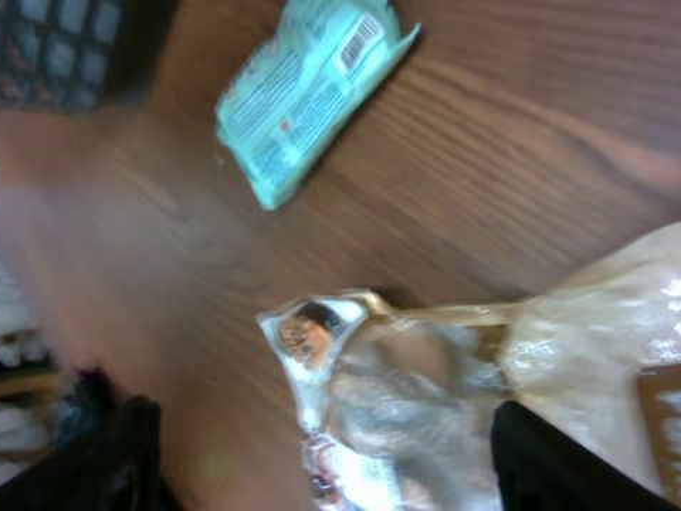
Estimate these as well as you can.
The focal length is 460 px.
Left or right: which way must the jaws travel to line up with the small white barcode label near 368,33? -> right
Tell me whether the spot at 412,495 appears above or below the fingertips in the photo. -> below
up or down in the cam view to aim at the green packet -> up
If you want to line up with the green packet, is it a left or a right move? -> left
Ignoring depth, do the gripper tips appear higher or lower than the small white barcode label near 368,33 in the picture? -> lower
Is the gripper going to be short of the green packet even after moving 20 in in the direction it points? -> no
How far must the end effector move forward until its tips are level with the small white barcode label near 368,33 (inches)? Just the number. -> 7.0
